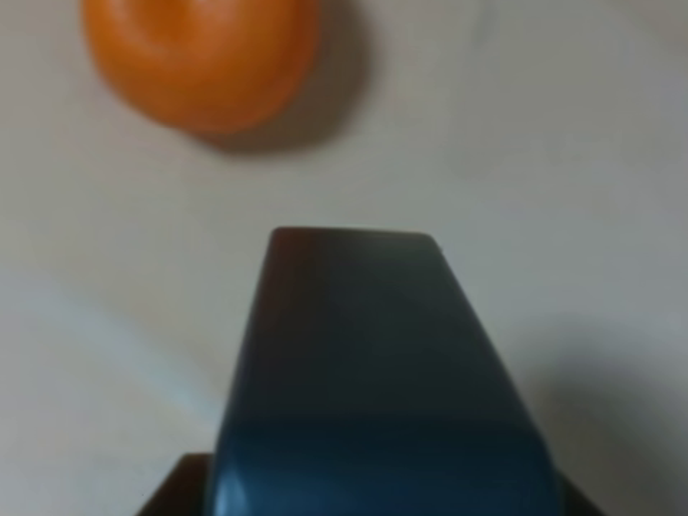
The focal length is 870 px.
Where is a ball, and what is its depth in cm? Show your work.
Location: (203, 35)
Edges: (86, 40), (318, 40)
Apparent span = 318 - 86 = 232 px
True span ≈ 7.1 cm
Distance from the camera = focal length * true span / apparent span = 870 * 7.1 / 232 = 26.6 cm
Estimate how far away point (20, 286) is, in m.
0.31
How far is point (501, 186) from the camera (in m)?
0.30
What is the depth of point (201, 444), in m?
0.30
